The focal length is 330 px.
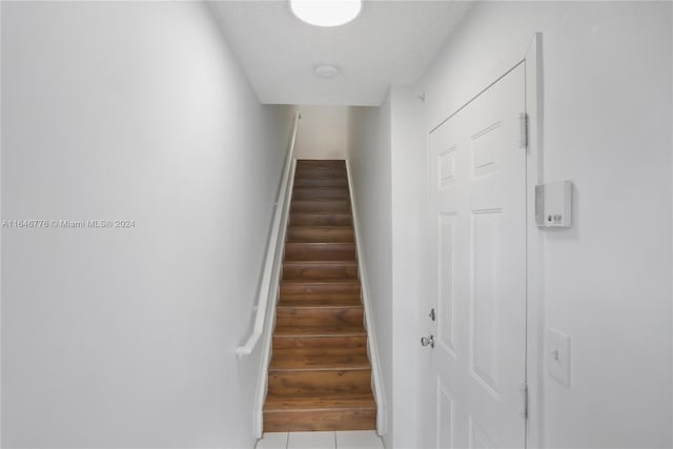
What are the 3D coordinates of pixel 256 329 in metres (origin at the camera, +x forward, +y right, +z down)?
(1.85, -0.45, 0.59)

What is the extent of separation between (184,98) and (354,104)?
1.47 metres

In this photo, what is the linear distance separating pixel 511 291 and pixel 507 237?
16 cm

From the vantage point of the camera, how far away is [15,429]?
1.58ft

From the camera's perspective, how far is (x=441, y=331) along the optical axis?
5.06 ft

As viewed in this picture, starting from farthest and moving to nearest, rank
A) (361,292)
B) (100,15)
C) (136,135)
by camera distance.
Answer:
(361,292), (136,135), (100,15)

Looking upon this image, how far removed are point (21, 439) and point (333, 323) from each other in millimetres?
2516

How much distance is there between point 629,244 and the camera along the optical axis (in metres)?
0.62

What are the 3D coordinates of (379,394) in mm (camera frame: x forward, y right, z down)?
(2281, 292, 1168)

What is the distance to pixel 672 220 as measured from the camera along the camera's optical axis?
1.81ft

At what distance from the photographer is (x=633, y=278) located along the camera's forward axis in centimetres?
61

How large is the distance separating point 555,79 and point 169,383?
1.26 metres

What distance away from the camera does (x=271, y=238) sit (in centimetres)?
272

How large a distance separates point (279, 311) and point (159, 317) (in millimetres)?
2092

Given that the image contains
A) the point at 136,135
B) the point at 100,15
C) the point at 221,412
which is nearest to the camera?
the point at 100,15

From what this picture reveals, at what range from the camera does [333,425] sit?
2322 mm

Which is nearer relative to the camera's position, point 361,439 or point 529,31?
point 529,31

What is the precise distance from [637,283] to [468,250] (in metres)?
0.66

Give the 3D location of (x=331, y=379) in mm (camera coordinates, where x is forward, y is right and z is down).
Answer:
(2514, -36, 1168)

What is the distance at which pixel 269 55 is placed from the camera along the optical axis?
1.55 m

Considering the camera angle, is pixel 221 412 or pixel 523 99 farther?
pixel 221 412

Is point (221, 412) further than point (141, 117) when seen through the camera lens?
Yes

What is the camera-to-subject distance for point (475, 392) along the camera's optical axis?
121 centimetres
